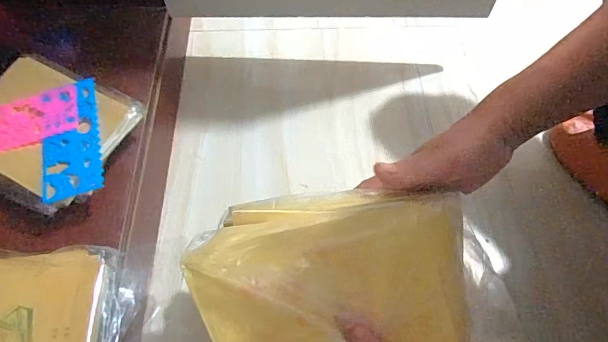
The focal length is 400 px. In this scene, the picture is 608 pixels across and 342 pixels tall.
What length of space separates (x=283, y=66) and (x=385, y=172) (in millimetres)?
490

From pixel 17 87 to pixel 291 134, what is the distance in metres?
0.372

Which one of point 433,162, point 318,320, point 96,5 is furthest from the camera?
point 96,5

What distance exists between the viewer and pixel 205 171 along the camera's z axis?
1.954 ft

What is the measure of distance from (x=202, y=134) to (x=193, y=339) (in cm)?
28.8

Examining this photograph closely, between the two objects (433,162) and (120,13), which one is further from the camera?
(120,13)

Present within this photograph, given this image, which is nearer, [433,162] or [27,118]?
[433,162]

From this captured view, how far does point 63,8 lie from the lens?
1.853 ft

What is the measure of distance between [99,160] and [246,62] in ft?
1.153

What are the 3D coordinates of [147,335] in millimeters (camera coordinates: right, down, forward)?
(-185, 195, 479)

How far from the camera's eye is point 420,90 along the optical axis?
2.236 feet

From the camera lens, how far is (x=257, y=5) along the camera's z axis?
2.056ft

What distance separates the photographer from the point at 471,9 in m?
0.613

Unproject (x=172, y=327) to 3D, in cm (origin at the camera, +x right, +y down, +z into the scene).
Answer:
(-16.0, 19.0, 49.1)

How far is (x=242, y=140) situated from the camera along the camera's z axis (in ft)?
2.037

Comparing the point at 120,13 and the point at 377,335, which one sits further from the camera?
the point at 120,13

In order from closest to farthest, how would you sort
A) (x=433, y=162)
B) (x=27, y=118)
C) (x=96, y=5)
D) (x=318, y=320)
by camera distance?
(x=433, y=162), (x=318, y=320), (x=27, y=118), (x=96, y=5)

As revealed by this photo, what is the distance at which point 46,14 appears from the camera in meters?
0.560

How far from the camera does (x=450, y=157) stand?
28.9 centimetres

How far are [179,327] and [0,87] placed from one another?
38.9 cm

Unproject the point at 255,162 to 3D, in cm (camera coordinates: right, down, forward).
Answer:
(-7.4, -1.3, 61.4)

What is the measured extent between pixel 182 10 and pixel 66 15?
159 mm

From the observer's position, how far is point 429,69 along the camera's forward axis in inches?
27.83
